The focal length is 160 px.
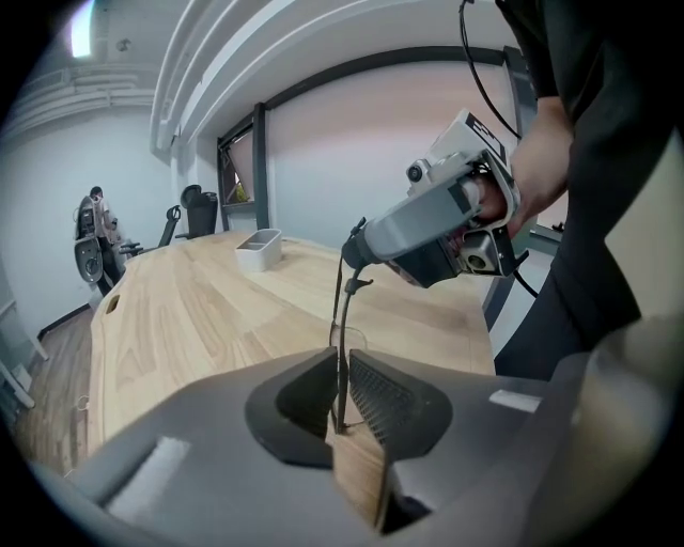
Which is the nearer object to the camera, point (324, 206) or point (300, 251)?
point (300, 251)

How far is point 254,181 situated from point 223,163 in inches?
41.07

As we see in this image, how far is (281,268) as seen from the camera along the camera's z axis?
42.9cm

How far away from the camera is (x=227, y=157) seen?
1.58m

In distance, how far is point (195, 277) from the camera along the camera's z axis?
1.176 feet

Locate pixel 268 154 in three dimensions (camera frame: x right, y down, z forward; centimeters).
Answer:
(-64.1, -103.5, 117.4)

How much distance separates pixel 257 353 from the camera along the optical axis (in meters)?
0.18

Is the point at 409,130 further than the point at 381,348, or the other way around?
the point at 409,130

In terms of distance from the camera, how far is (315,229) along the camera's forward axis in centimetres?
118.2

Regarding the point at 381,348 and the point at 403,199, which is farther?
the point at 403,199

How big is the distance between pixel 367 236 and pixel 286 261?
43.6cm

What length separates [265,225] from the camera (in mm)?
1417

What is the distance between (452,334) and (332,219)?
39.37 inches

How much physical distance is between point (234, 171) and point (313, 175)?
154.4 centimetres

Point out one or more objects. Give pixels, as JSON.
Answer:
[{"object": "glasses", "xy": [342, 321]}]

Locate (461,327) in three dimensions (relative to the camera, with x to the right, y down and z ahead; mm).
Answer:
(202, 96, 226)

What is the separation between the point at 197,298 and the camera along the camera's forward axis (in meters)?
0.27

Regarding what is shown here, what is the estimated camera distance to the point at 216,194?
1.05m
